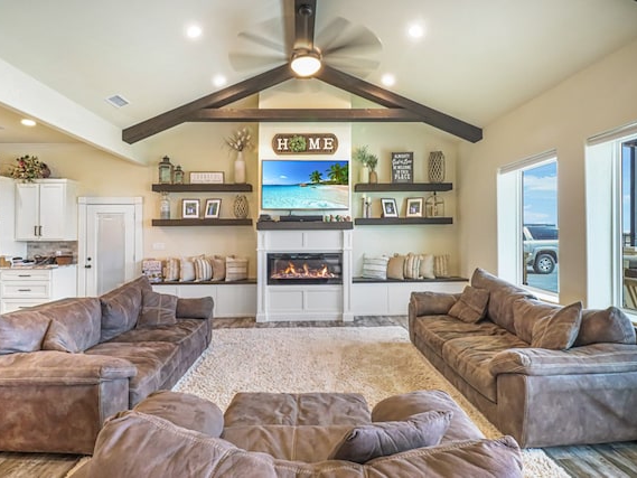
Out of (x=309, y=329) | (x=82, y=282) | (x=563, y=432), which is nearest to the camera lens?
(x=563, y=432)

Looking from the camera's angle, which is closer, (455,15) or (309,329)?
(455,15)

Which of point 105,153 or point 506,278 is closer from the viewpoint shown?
point 506,278

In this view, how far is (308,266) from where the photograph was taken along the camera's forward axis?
19.4ft

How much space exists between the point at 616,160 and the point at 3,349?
5.20m

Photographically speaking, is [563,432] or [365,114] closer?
[563,432]

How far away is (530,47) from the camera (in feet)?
11.8

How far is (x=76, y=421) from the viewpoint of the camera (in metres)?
2.12

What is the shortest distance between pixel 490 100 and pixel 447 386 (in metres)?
3.62

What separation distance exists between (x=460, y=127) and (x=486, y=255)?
2.01 meters

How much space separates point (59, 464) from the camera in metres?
2.16

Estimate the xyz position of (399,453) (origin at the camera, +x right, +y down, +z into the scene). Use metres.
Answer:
(0.22, 0.60, 1.03)

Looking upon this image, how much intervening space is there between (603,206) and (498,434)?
247 cm

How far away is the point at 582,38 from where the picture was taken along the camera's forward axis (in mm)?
3248

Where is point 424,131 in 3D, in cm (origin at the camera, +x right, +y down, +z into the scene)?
(190, -193, 660)

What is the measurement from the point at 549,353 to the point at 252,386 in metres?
2.32

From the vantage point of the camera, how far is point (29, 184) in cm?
576

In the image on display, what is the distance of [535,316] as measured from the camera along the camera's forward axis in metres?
3.11

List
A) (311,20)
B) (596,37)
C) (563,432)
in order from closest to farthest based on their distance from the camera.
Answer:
(563,432), (596,37), (311,20)

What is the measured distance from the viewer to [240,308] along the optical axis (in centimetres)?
598

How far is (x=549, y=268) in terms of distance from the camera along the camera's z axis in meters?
4.59

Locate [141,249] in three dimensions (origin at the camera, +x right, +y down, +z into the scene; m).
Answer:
(-3.09, 0.18, 6.30)

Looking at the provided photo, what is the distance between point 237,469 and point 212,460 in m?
0.08
